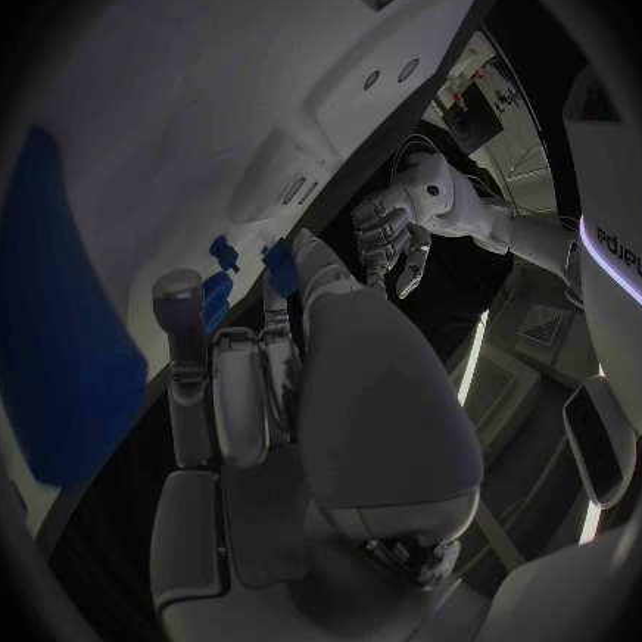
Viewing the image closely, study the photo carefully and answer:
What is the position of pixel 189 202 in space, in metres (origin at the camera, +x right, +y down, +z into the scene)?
(-0.057, -0.041, 0.069)

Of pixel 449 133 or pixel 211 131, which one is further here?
pixel 449 133

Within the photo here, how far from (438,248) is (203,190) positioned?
4.309 ft

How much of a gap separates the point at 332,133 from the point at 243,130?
7.3 cm

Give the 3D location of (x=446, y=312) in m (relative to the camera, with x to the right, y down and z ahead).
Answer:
(0.816, -0.042, 1.142)

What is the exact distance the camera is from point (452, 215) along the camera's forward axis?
12.57 inches

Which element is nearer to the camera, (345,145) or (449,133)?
(345,145)

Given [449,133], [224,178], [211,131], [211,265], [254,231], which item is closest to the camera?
[211,131]

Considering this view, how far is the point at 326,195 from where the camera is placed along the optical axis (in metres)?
0.310

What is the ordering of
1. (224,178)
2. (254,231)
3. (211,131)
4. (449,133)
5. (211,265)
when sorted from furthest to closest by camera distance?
(449,133), (254,231), (211,265), (224,178), (211,131)

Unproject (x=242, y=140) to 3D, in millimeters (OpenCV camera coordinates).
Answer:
(-34, -62, 69)

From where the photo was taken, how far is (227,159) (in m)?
0.071

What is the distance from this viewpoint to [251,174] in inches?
3.54

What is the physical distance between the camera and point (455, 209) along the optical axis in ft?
1.046

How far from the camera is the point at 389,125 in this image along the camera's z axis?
239 millimetres

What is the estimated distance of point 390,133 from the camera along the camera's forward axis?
28.4 cm

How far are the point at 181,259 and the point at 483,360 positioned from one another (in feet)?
10.730

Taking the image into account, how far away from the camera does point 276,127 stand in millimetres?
78

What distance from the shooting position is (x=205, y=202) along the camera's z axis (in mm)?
80

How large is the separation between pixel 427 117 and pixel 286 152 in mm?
1593

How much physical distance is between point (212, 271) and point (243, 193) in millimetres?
76

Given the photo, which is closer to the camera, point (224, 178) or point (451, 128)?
point (224, 178)

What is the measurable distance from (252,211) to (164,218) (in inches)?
2.37
